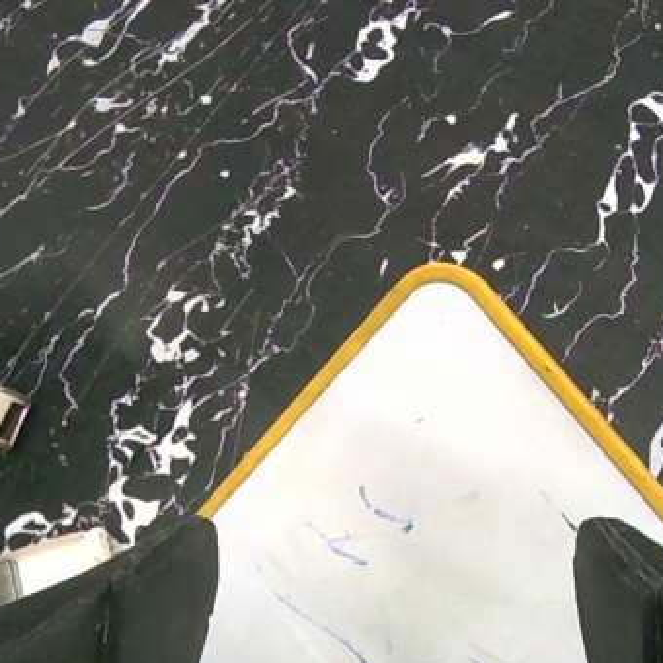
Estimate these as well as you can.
1. In this picture, the yellow strip is left of the gripper or right?
right
2. How far in the gripper's pointing direction does the yellow strip lie beyond the fingertips? Measure in inches. Leave out the unit.
4.5
